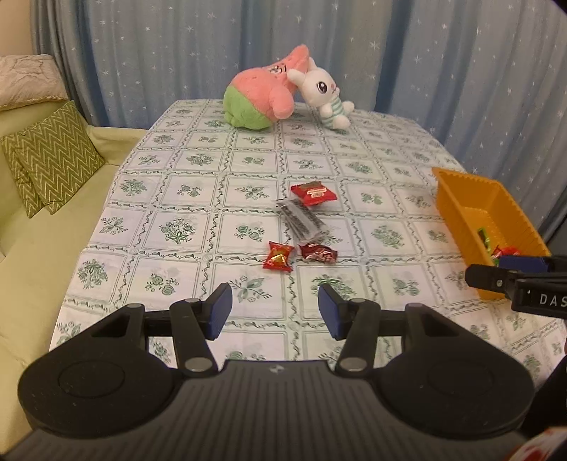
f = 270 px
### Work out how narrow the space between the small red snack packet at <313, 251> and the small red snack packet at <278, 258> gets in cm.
1.0

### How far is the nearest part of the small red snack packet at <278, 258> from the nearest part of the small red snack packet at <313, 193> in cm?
7.7

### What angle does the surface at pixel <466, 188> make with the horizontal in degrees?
73

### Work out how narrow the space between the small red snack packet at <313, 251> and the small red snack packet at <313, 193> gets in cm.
6.6

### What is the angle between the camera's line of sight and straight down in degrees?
44

